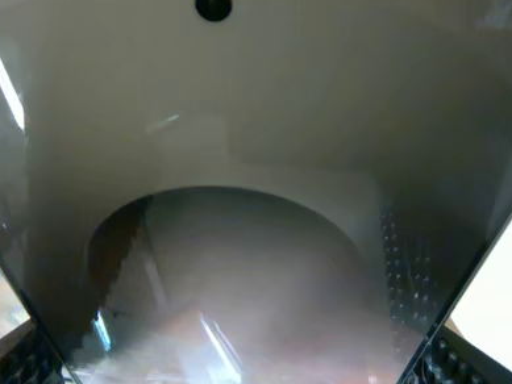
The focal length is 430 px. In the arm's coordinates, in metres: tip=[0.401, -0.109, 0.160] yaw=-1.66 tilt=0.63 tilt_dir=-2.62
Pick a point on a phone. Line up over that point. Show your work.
Phone: pixel (242, 190)
Going straight down, the gripper lands at: (240, 341)
Offset right in the image ≈ 0.006 m
Offset up in the image ≈ 0.039 m
Image right, in the arm's axes = (cos(yaw), sin(yaw)) = (cos(-1.66), sin(-1.66)) = (-0.089, -0.996)
Image up, in the arm's axes = (-sin(yaw), cos(yaw)) = (0.996, -0.089)
Move = offset right × image right + offset up × image up = 0.006 × (-0.089, -0.996) + 0.039 × (0.996, -0.089) = (0.038, -0.009) m
Target = tip + move = (0.401, -0.109) + (0.038, -0.009) = (0.439, -0.118) m
Distance to move = √(0.038² + (-0.009)²) = 0.039 m
Lined up before the move (within 0.02 m)? 0.039 ≥ 0.02, so no
